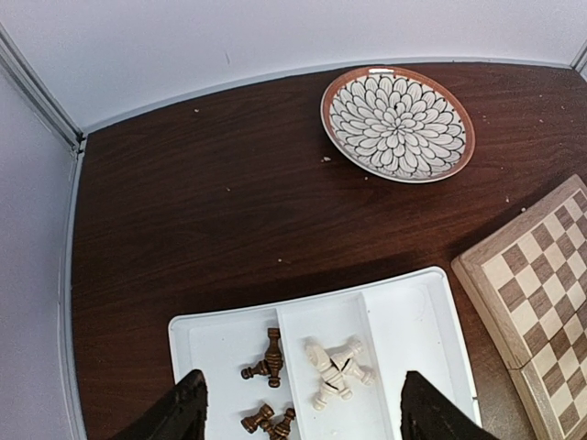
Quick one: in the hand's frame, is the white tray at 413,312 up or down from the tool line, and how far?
11.5 centimeters down
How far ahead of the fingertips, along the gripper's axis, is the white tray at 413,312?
around 17.4 centimeters
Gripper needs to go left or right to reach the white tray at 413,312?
right
